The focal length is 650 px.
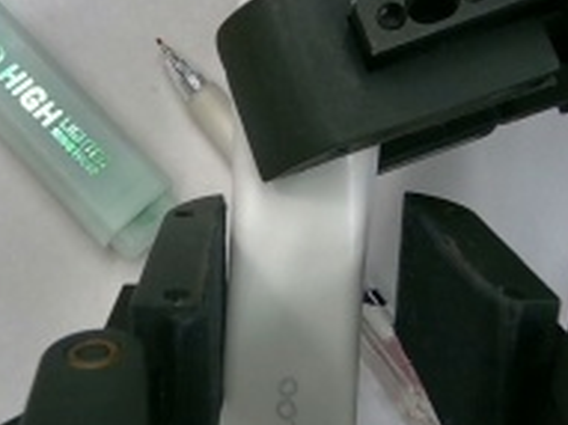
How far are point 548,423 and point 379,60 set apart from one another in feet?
0.150

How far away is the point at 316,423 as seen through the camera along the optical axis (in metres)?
0.088

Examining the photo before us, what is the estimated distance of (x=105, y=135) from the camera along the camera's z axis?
168 millimetres

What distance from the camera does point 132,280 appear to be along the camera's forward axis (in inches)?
6.89

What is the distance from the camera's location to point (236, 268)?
0.089 m

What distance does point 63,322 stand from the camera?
0.549 feet

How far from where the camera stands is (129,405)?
6.1cm

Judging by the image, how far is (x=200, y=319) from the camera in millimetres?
73

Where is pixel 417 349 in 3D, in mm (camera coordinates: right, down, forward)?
(19, 19, 92)

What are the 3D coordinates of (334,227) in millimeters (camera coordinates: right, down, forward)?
(7, 2, 88)

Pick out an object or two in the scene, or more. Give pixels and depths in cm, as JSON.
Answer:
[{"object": "white glue stick", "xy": [295, 349], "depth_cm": 8.8}]

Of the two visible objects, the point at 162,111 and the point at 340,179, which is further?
the point at 162,111

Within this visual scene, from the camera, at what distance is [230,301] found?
9.0cm

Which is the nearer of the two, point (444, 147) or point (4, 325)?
point (444, 147)

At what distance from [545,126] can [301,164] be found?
0.172 meters

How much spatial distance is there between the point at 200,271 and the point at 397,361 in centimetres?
12.1

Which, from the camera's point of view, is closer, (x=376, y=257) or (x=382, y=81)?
(x=382, y=81)

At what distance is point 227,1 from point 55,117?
0.072 metres
